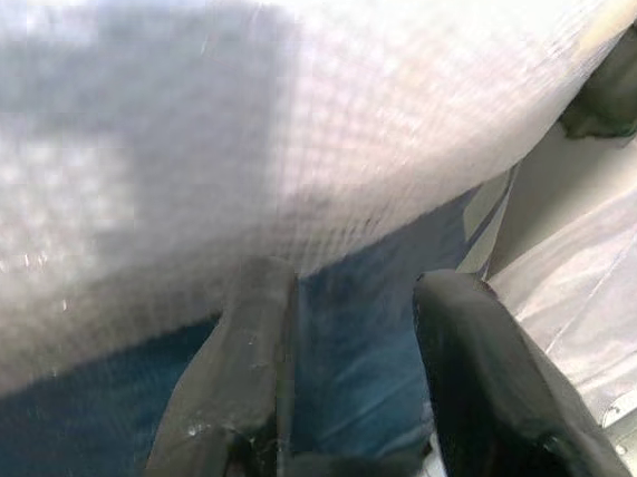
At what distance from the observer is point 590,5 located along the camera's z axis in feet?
0.675

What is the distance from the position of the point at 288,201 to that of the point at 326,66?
0.184 ft

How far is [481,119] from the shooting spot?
22.4 centimetres

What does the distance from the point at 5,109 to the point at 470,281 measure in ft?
0.346

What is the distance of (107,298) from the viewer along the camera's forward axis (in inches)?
6.38

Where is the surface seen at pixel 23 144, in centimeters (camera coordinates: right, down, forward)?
(-7.0, -2.2, 10.6)

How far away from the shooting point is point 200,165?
0.458ft

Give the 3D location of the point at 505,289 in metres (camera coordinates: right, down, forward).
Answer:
(0.204, 0.056, 0.496)

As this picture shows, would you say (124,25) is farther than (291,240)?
No

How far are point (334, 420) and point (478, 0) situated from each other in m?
0.362

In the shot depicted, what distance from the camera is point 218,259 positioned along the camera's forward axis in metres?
0.180

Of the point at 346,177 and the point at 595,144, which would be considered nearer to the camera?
the point at 346,177

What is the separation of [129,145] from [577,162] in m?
0.432

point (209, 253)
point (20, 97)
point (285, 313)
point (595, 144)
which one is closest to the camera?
point (285, 313)

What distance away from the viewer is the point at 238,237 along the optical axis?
17.8 centimetres

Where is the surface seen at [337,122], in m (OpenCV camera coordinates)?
(0.007, -0.042, 0.163)

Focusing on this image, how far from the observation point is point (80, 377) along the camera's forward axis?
7.64 inches

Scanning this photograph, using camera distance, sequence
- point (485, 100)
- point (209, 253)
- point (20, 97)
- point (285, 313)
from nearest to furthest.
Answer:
1. point (285, 313)
2. point (20, 97)
3. point (209, 253)
4. point (485, 100)

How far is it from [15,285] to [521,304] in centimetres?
46.5

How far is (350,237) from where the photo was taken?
23.0 cm

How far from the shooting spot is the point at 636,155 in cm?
40.2

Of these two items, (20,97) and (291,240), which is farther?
(291,240)

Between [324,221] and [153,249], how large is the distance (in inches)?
3.09
